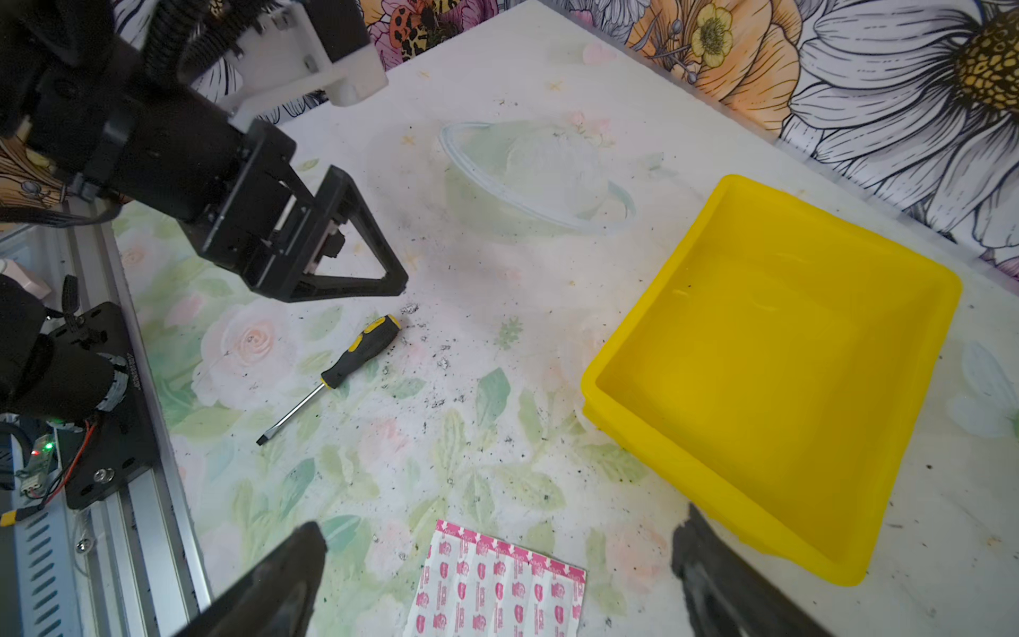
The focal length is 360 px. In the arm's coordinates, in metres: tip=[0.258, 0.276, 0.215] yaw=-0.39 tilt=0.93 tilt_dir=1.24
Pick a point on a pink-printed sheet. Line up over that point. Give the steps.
Pink-printed sheet: pixel (493, 589)
Spot straight below the gripper: (517, 529)
Error right in the picture ~ -0.018 m
Error up in the picture ~ -0.037 m
Picture right, in the arm's axes = (cos(yaw), sin(yaw)) = (cos(-0.39), sin(-0.39)) = (0.925, -0.380)
Picture up, in the arm's axes = (-sin(yaw), cos(yaw)) = (0.380, 0.925)
Move = error right * picture right + error up * picture up = -0.018 * (0.925, -0.380) + (-0.037) * (0.380, 0.925) = (-0.031, -0.027) m
New position = tip + move = (0.258, 0.276) + (-0.031, -0.027) = (0.227, 0.249) m
Distance to move = sqrt((-0.031)**2 + (-0.027)**2) = 0.041 m
Lined up before moving (within 0.02 m)? 0.041 >= 0.02, so no
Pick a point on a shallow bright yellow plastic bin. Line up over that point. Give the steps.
Shallow bright yellow plastic bin: pixel (759, 379)
Spot straight below the gripper: (517, 529)
Error right in the picture ~ 0.214 m
Error up in the picture ~ 0.106 m
Picture right, in the arm's axes = (cos(yaw), sin(yaw)) = (cos(-0.39), sin(-0.39)) = (0.925, -0.380)
Picture up, in the arm's axes = (-sin(yaw), cos(yaw)) = (0.380, 0.925)
Move = error right * picture right + error up * picture up = 0.214 * (0.925, -0.380) + 0.106 * (0.380, 0.925) = (0.238, 0.017) m
New position = tip + move = (0.258, 0.276) + (0.238, 0.017) = (0.496, 0.293) m
Distance to move = sqrt(0.238**2 + 0.017**2) = 0.239 m
Lined up before moving (within 0.02 m)? 0.239 >= 0.02, so no
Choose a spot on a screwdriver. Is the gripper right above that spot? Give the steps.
Screwdriver: pixel (380, 333)
Spot straight below the gripper: (517, 529)
Error right in the picture ~ -0.123 m
Error up in the picture ~ 0.152 m
Picture right, in the arm's axes = (cos(yaw), sin(yaw)) = (cos(-0.39), sin(-0.39)) = (0.925, -0.380)
Picture up, in the arm's axes = (-sin(yaw), cos(yaw)) = (0.380, 0.925)
Move = error right * picture right + error up * picture up = -0.123 * (0.925, -0.380) + 0.152 * (0.380, 0.925) = (-0.056, 0.187) m
New position = tip + move = (0.258, 0.276) + (-0.056, 0.187) = (0.202, 0.463) m
Distance to move = sqrt((-0.056)**2 + 0.187**2) = 0.195 m
Lined up (within 0.02 m)? 0.195 >= 0.02, so no
